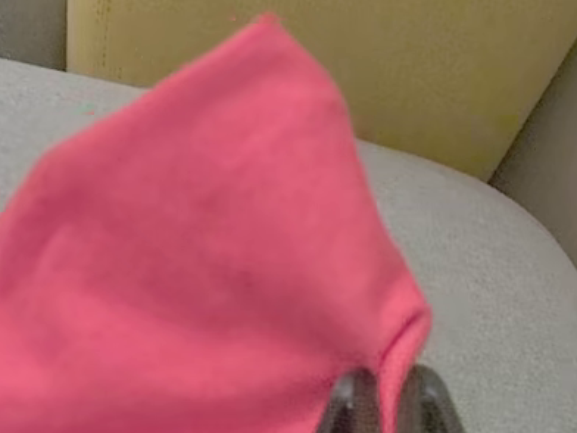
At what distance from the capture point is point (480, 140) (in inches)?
18.92

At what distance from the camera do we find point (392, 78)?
1.450 ft

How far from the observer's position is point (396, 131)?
47.1cm

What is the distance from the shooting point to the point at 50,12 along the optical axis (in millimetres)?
519

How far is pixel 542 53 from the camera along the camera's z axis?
435mm

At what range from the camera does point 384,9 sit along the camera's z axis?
1.346 feet
